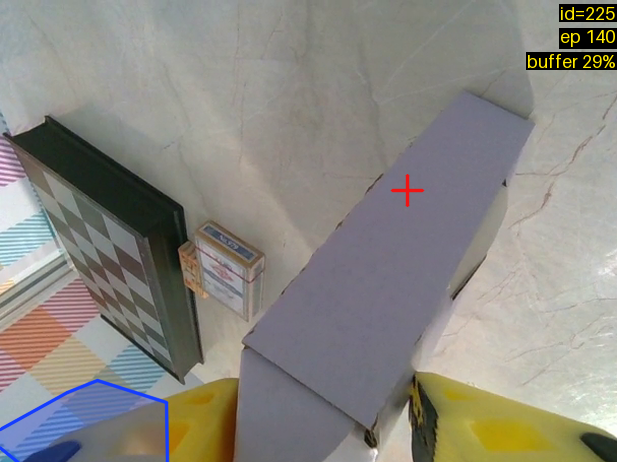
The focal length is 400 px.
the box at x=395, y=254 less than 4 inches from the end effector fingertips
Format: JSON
{"value": true}
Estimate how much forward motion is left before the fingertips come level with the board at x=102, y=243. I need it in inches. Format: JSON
{"value_in": 11.4}
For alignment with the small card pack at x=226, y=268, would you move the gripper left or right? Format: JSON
{"value": "left"}
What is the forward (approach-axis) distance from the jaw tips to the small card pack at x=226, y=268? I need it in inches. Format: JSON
{"value_in": 8.5}
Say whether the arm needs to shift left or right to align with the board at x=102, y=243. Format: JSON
{"value": "left"}
